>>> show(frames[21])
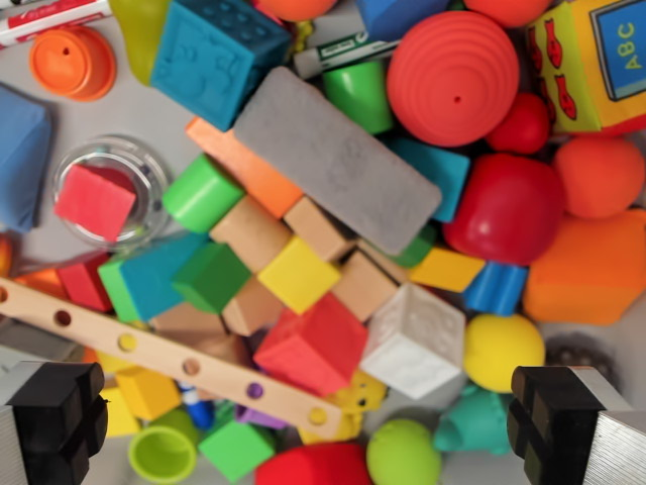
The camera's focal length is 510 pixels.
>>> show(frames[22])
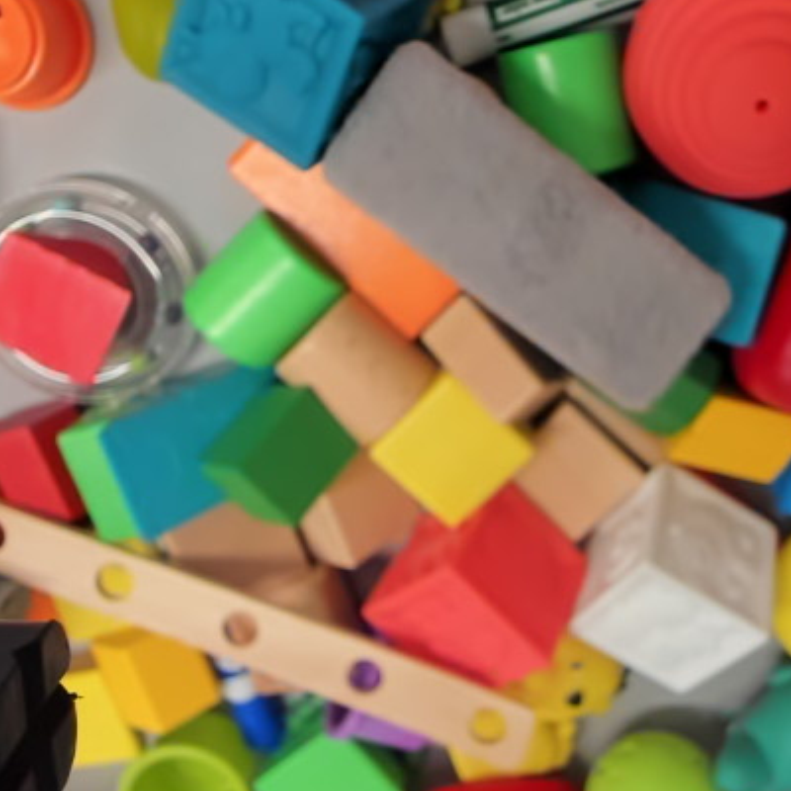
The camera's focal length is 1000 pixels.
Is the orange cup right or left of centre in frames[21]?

left

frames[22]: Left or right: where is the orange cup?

left

